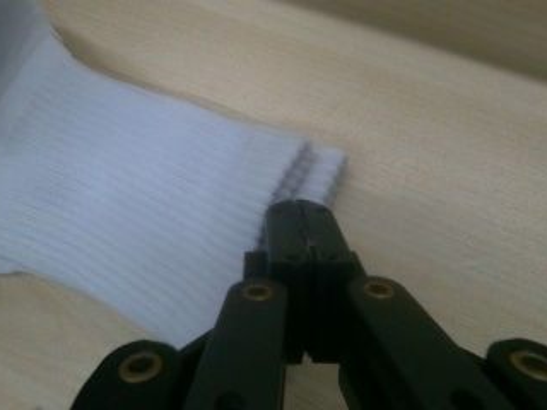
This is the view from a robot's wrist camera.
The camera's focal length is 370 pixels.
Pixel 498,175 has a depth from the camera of 116 millimeters.
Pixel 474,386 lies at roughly 44 millimeters from the camera.
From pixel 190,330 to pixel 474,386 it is 76 millimeters.
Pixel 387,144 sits 122 millimeters from the camera.
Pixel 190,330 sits 103 millimeters from the camera.
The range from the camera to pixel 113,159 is 118 millimeters.
